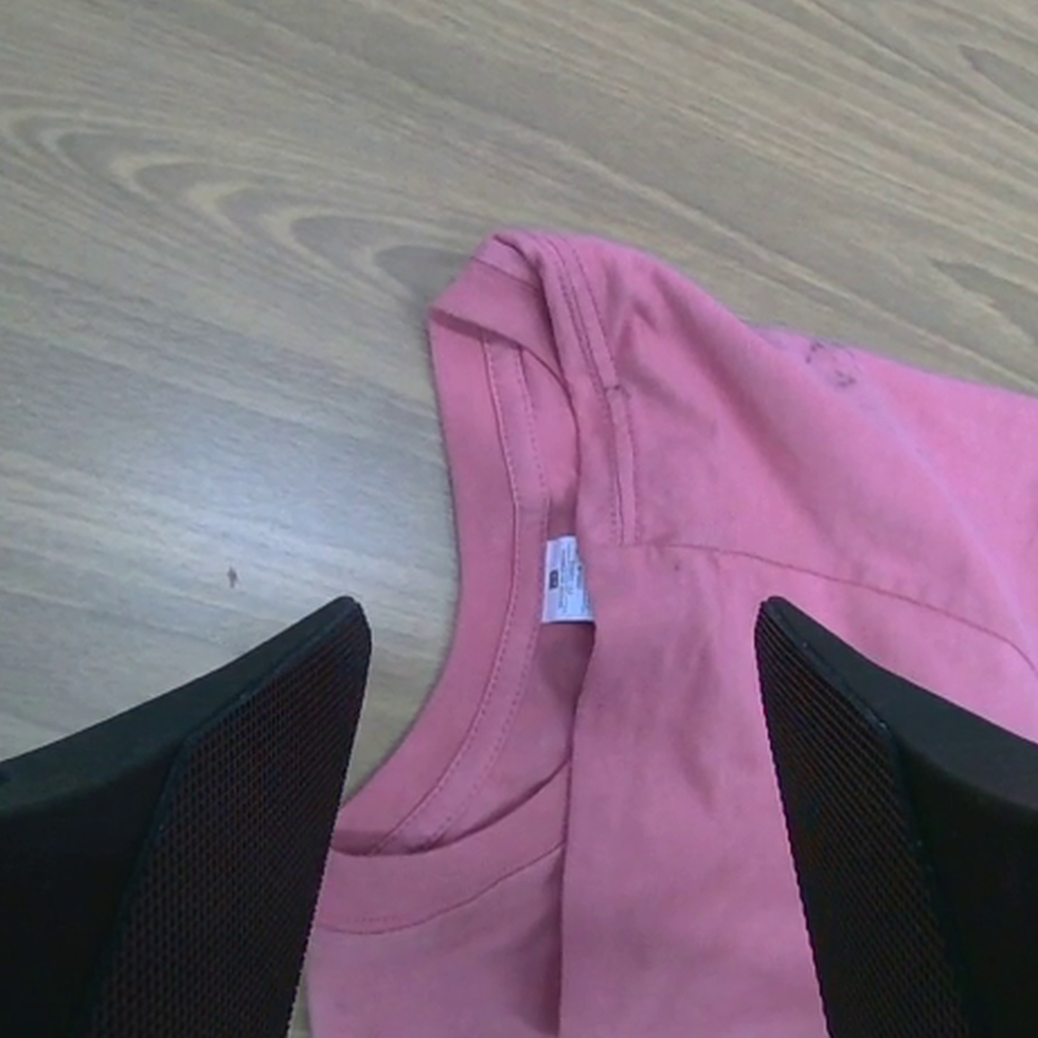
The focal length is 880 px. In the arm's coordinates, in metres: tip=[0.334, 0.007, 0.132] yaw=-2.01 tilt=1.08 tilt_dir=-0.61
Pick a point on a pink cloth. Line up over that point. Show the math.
Pink cloth: at (566, 863)
Spot straight below the gripper: (460, 629)
Error right in the picture ≈ 0.032 m
Error up in the picture ≈ -0.069 m
Picture right, in the arm's axes = (cos(yaw), sin(yaw)) = (cos(-2.01), sin(-2.01)) = (-0.425, -0.905)
Picture up, in the arm's axes = (-sin(yaw), cos(yaw)) = (0.905, -0.425)
Move = error right × picture right + error up × picture up = 0.032 × (-0.425, -0.905) + (-0.069) × (0.905, -0.425) = (-0.076, 0.000) m
New position = tip + move = (0.334, 0.007) + (-0.076, 0.000) = (0.258, 0.007) m
Distance to move = √((-0.076)² + 0.000²) = 0.076 m
Lined up already (within 0.02 m)? 0.076 ≥ 0.02, so no
